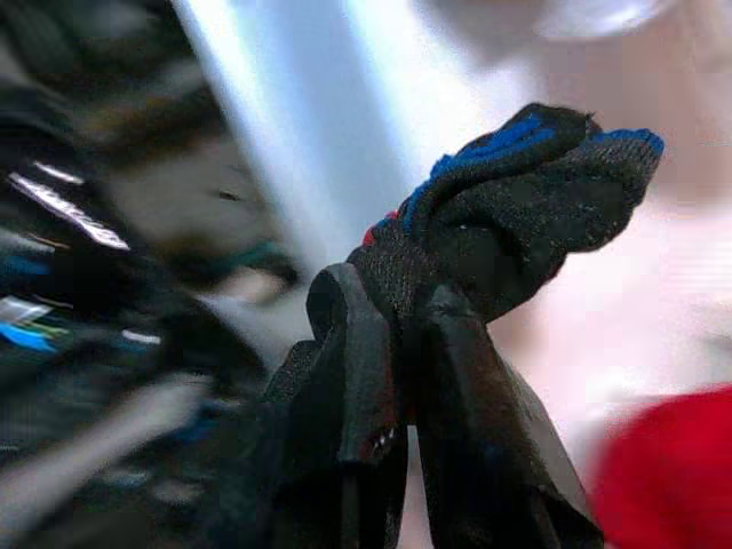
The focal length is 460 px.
The depth of the dark knitted garment at (516, 206) is 107 millimeters.
Out of the point at (503, 203) and the point at (363, 329), the one further from the camera is the point at (503, 203).
Seen from the camera, the point at (575, 164) lies at a depth of 108 millimeters.
The depth of the point at (326, 285) is 97 millimeters.
The distance between the lens and the point at (601, 176) is 107 millimeters.
